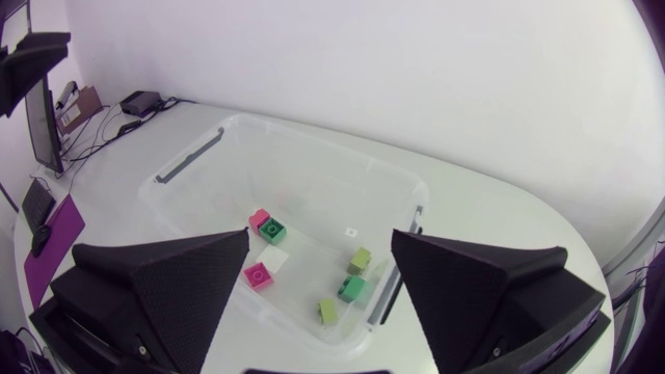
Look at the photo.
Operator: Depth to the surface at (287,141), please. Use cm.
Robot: 29.7cm
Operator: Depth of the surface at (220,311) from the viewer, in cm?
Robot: 8.1cm
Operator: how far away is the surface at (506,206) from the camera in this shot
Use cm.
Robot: 41.7cm
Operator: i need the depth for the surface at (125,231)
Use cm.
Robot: 36.5cm
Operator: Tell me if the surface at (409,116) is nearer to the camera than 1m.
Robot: Yes
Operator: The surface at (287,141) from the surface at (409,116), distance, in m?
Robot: 0.332m
